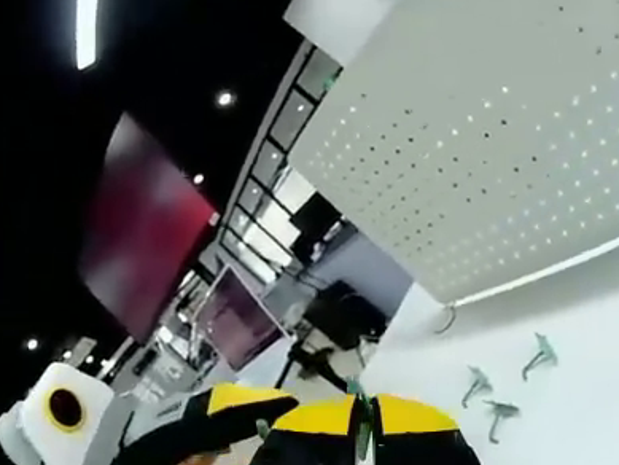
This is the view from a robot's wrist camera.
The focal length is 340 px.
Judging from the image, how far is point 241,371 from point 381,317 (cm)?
189.3 cm.
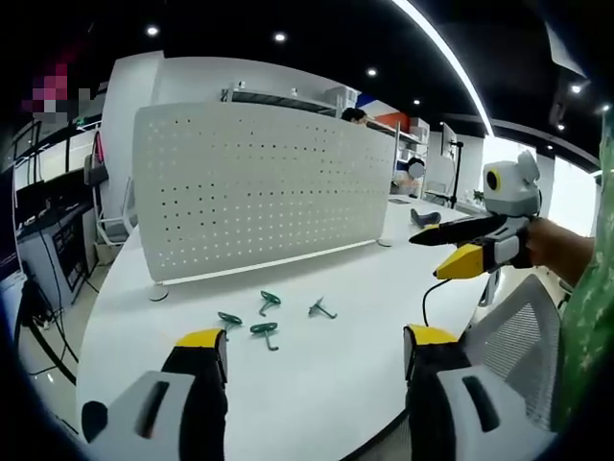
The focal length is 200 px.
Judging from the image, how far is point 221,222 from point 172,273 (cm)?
16.2 cm.
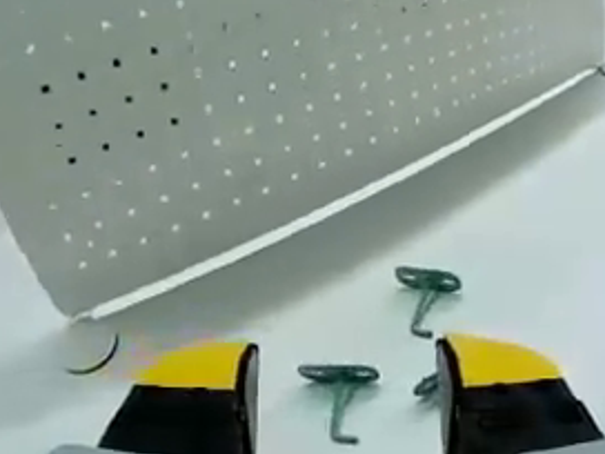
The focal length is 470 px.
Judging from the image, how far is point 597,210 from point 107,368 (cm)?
38.5 cm.
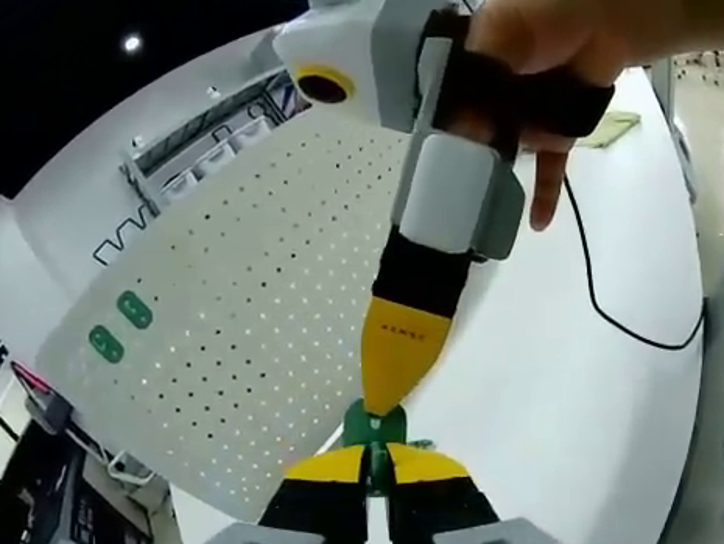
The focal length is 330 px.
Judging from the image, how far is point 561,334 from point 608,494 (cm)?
21.2 cm.
